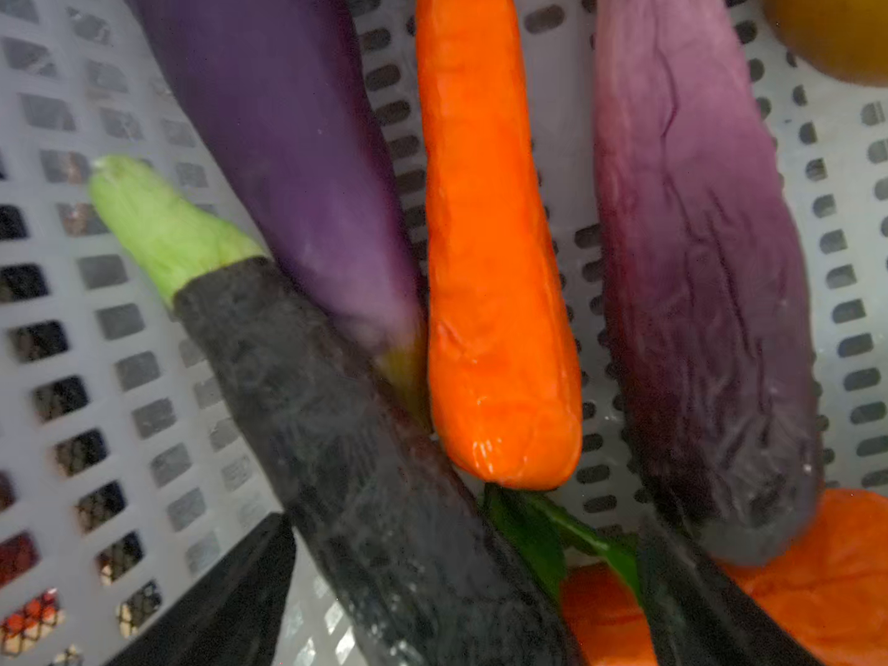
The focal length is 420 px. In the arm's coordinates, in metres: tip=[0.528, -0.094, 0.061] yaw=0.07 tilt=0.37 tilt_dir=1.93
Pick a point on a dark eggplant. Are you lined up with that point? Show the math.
Dark eggplant: at (377, 488)
Where the gripper would land: (459, 537)
Offset right in the picture ≈ -0.015 m
Offset up in the picture ≈ 0.017 m
Picture right, in the arm's axes = (cos(yaw), sin(yaw)) = (cos(0.07), sin(0.07)) = (0.998, 0.070)
Picture up, in the arm's axes = (-sin(yaw), cos(yaw)) = (-0.070, 0.998)
Move = offset right × picture right + offset up × picture up = -0.015 × (0.998, 0.070) + 0.017 × (-0.070, 0.998) = (-0.016, 0.016) m
Goal = tip + move = (0.528, -0.094) + (-0.016, 0.016) = (0.512, -0.078) m
Length of the move = √((-0.016)² + 0.016²) = 0.023 m
Lined up (within 0.02 m)? 0.023 ≥ 0.02, so no
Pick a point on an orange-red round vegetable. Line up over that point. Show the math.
Orange-red round vegetable: at (869, 578)
Where the gripper would land: (459, 537)
Offset right in the picture ≈ 0.092 m
Offset up in the picture ≈ -0.009 m
Picture right, in the arm's axes = (cos(yaw), sin(yaw)) = (cos(0.07), sin(0.07)) = (0.998, 0.070)
Picture up, in the arm's axes = (-sin(yaw), cos(yaw)) = (-0.070, 0.998)
Move = offset right × picture right + offset up × picture up = 0.092 × (0.998, 0.070) + (-0.009) × (-0.070, 0.998) = (0.092, -0.003) m
Goal = tip + move = (0.528, -0.094) + (0.092, -0.003) = (0.620, -0.097) m
Length of the move = √(0.092² + (-0.003)²) = 0.092 m
Lined up to begin with (within 0.02 m)? 0.092 ≥ 0.02, so no
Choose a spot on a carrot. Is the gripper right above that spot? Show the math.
Carrot: at (493, 262)
Where the gripper would land: (459, 537)
Offset right in the picture ≈ 0.007 m
Offset up in the picture ≈ 0.058 m
Picture right, in the arm's axes = (cos(yaw), sin(yaw)) = (cos(0.07), sin(0.07)) = (0.998, 0.070)
Picture up, in the arm's axes = (-sin(yaw), cos(yaw)) = (-0.070, 0.998)
Move = offset right × picture right + offset up × picture up = 0.007 × (0.998, 0.070) + 0.058 × (-0.070, 0.998) = (0.003, 0.058) m
Goal = tip + move = (0.528, -0.094) + (0.003, 0.058) = (0.531, -0.036) m
Length of the move = √(0.003² + 0.058²) = 0.058 m
Lined up (within 0.02 m)? 0.058 ≥ 0.02, so no
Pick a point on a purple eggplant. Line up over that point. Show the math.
Purple eggplant: at (700, 262)
Where the gripper would land: (459, 537)
Offset right in the picture ≈ 0.049 m
Offset up in the picture ≈ 0.057 m
Picture right, in the arm's axes = (cos(yaw), sin(yaw)) = (cos(0.07), sin(0.07)) = (0.998, 0.070)
Picture up, in the arm's axes = (-sin(yaw), cos(yaw)) = (-0.070, 0.998)
Move = offset right × picture right + offset up × picture up = 0.049 × (0.998, 0.070) + 0.057 × (-0.070, 0.998) = (0.045, 0.060) m
Goal = tip + move = (0.528, -0.094) + (0.045, 0.060) = (0.573, -0.034) m
Length of the move = √(0.045² + 0.060²) = 0.075 m
Lined up to begin with (within 0.02 m)? 0.075 ≥ 0.02, so no
